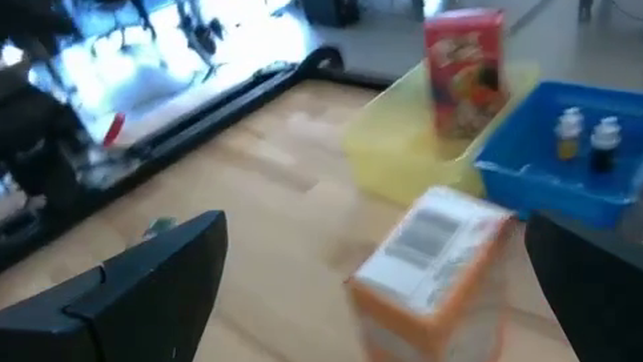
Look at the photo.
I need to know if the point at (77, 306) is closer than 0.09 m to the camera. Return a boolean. true
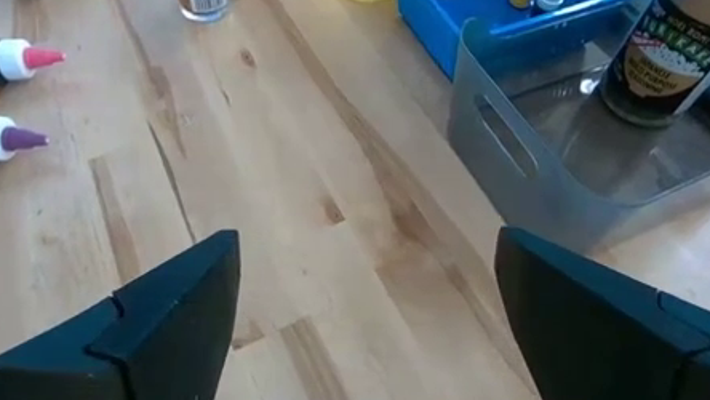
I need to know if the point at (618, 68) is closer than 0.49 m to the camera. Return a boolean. true
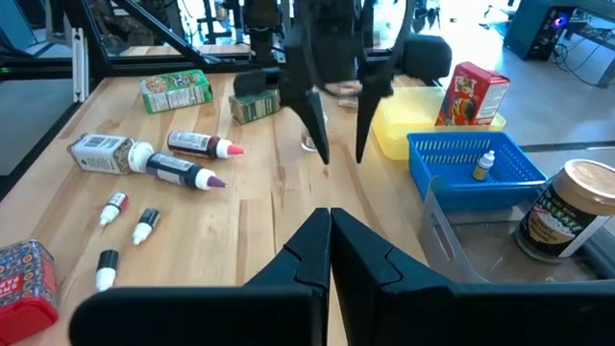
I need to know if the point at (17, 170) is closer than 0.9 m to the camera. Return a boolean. true
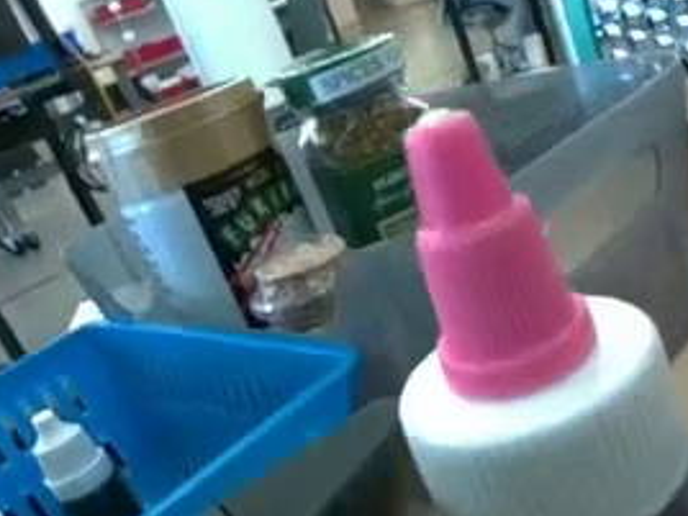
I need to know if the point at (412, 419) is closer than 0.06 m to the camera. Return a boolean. false
